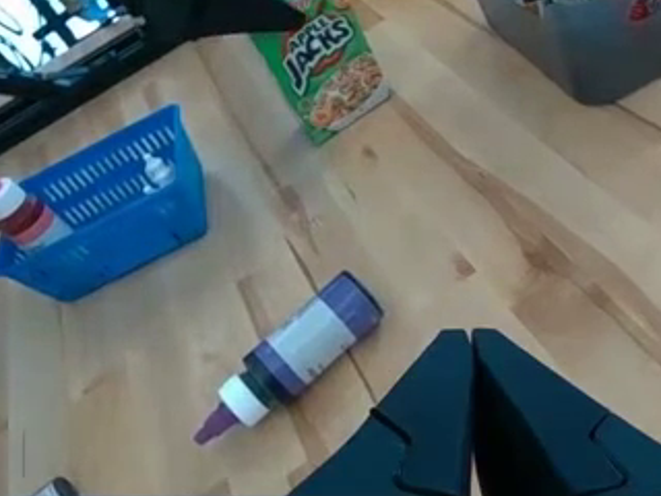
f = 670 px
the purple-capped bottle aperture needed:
3.4 centimeters
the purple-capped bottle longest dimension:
12.1 centimeters
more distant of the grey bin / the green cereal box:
The green cereal box
